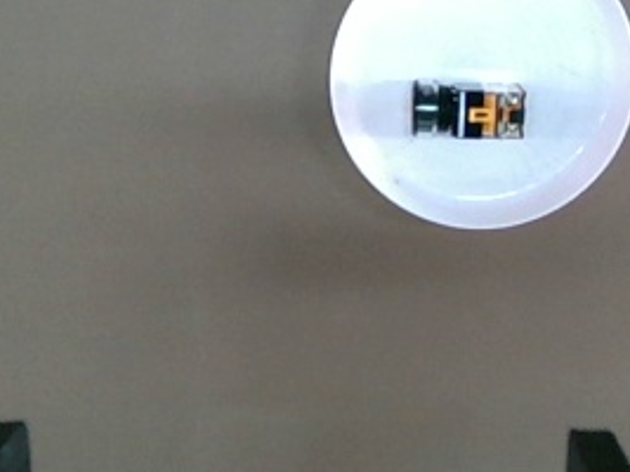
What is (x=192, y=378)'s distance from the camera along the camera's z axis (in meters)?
0.628

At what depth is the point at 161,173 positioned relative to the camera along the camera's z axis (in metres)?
0.586

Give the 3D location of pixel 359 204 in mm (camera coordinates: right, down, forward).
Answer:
(29, -21, 585)

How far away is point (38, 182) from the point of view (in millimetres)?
592

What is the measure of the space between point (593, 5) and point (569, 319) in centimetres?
20.5

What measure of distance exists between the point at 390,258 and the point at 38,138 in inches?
9.28

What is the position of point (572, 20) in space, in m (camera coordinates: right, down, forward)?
(0.158, -0.132, 0.540)

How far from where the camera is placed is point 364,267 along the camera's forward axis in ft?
1.965

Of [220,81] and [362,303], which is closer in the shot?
[220,81]

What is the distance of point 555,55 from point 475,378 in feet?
0.722

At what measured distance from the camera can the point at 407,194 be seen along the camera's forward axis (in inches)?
22.45

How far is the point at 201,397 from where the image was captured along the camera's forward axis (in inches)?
24.90

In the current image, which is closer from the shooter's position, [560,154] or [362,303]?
[560,154]

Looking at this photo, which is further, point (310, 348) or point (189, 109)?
point (310, 348)

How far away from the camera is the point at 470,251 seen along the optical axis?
0.592 meters

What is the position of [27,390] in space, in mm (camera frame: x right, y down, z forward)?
(-191, 101, 638)

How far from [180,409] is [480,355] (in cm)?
20.3

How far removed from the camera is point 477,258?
593 mm

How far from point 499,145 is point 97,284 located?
27.4cm

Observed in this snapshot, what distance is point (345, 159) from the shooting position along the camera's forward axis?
0.577 m

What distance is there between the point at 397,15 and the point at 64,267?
26.9 cm
